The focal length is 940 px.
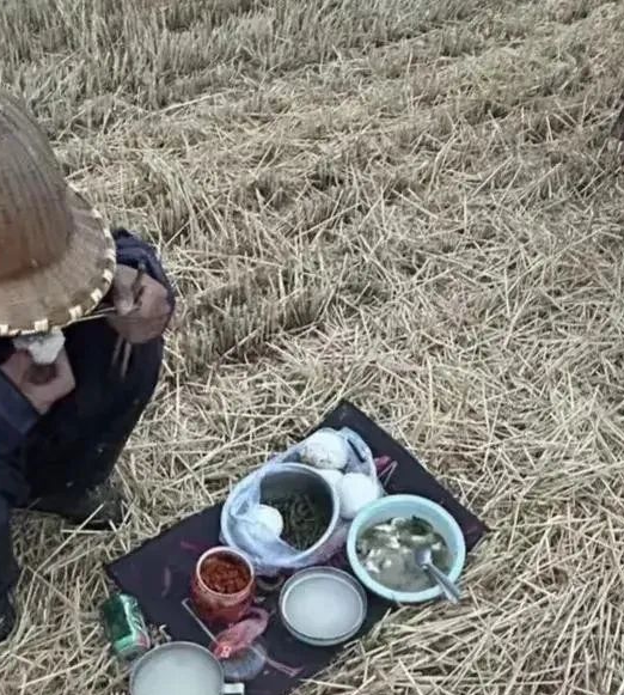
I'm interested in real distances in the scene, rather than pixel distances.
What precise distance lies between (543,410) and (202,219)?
144 cm

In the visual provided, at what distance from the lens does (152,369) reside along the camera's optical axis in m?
2.17

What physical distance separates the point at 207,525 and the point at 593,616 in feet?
3.41

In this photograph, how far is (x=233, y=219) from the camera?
3.59 m

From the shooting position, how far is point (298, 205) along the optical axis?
3.68 metres

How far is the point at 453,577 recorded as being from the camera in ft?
7.77

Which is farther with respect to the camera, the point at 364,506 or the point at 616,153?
the point at 616,153

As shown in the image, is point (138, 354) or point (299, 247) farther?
point (299, 247)

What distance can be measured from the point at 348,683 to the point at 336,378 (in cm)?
109

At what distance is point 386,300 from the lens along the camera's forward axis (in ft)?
11.1

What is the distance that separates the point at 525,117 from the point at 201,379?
217cm

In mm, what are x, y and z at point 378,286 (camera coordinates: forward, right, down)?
(3415, 235, -212)

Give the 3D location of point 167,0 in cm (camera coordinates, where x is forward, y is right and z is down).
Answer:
(502, -75, -177)

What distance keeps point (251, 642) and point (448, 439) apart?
95 centimetres

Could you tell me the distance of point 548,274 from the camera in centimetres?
353

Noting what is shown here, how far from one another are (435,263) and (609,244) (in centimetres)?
71

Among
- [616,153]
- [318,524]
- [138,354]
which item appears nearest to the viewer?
[138,354]

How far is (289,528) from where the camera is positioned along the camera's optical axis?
2.52m

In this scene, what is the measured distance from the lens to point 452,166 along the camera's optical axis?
13.2ft

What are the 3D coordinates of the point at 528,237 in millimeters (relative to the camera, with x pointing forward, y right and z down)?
(3695, 831, -415)

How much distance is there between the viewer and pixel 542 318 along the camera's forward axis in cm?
337

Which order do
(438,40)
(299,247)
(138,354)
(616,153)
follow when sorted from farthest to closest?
(438,40) → (616,153) → (299,247) → (138,354)
